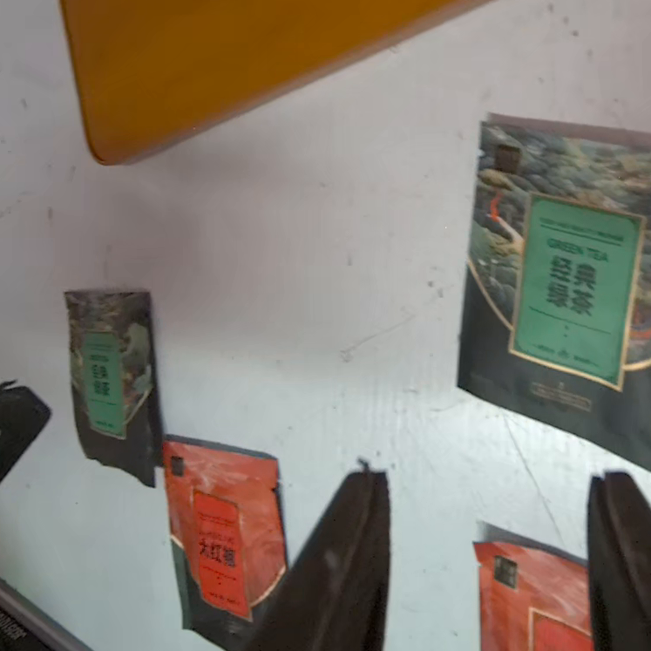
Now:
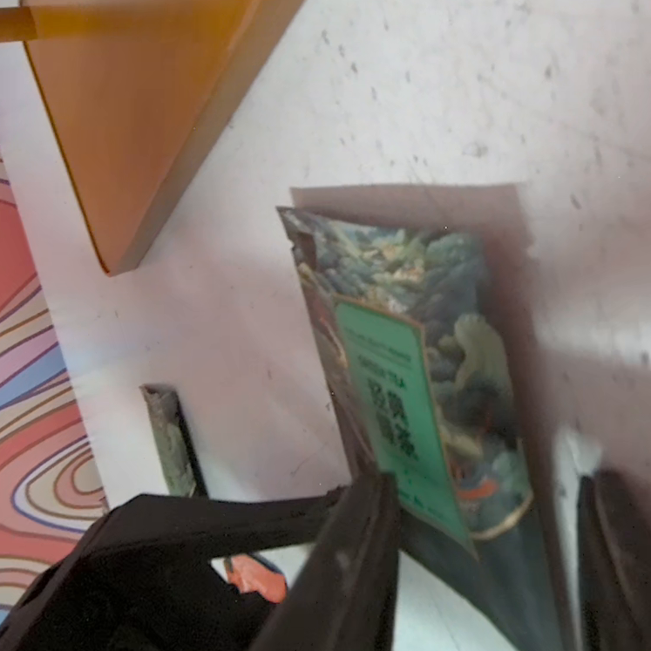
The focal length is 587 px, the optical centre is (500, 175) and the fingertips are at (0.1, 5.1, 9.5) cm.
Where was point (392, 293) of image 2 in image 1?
[610, 195]
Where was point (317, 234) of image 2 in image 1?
[530, 148]
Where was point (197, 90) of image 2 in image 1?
[382, 20]
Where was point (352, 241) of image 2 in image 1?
[587, 154]
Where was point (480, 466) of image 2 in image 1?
out of view
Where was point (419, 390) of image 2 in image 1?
[623, 261]
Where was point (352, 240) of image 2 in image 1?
[588, 153]
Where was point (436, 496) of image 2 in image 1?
[596, 342]
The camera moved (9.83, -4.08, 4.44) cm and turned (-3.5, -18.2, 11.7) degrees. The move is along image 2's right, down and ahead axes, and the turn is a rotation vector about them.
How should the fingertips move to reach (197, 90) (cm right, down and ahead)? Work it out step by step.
Match in image 1: (382, 20)
Lens distortion: small
With the camera's turn undone = (382, 20) rotated by (3.5, 18.2, -11.7) degrees = (536, -7)
Parallax in x = 536 - 197 = 339 px
Pixels from centre = 536 - 500 = 36 px
Depth = (focal length · move right - pixels from centre · move ahead) / parallax = (587 · 9.83 - 36 · 4.44) / 339 = (5770.21 - 159.84) / 339 = 5610.37 / 339 = 16.5 cm
Right of the camera ≈ -8.5 cm
Down from the camera ≈ -2.2 cm
From the fingertips = (right, down, depth) - fingertips = (-8.5, -2.2, 16.5) - (0.1, 5.1, 9.5) = (-8.6, -7.3, 7.0) cm
Between the fingers? no
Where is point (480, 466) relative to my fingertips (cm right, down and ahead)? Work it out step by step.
Match in image 1: out of view, so can't triangulate
Depth by eye ≈ 11.2 cm
Right of the camera ≈ -0.4 cm
Down from the camera ≈ 5.2 cm
From the fingertips = (right, down, depth) - fingertips = (-0.4, 5.2, 11.2) - (0.1, 5.1, 9.5) = (-0.5, 0.1, 1.7) cm
Between the fingers? maybe
